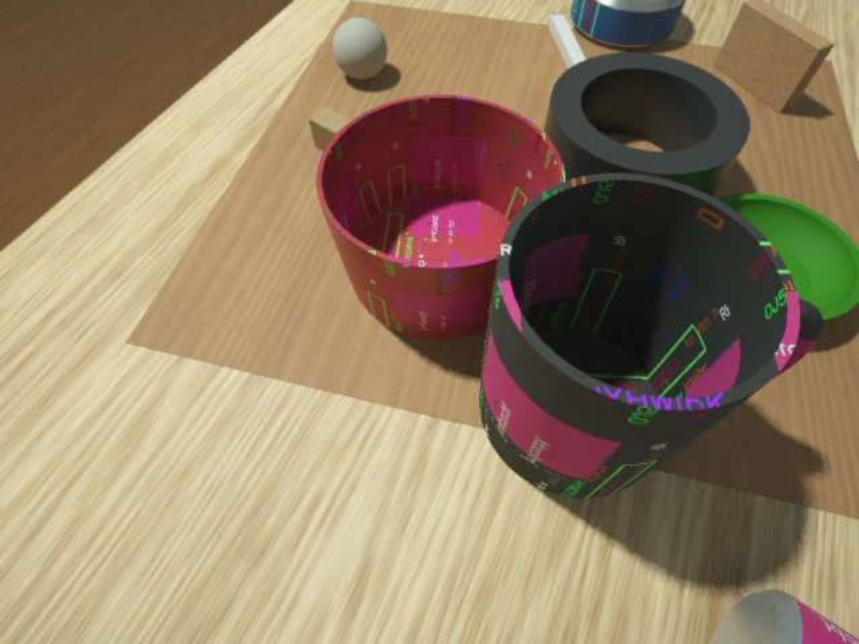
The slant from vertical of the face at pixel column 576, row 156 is 0 deg.
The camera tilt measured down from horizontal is 58 deg.
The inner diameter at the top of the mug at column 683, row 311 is 84 millimetres.
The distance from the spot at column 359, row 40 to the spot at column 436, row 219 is 154 millimetres.
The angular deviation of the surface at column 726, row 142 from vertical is 90 deg.
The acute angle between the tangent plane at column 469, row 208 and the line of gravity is 90 deg.
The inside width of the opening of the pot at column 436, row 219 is 109 millimetres.
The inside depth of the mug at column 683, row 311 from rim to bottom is 99 millimetres.
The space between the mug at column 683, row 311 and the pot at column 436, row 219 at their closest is 5 millimetres.
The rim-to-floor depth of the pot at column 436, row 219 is 62 millimetres.
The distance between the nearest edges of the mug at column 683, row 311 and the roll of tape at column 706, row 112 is 71 millimetres.
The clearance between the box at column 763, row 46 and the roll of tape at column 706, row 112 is 80 millimetres.
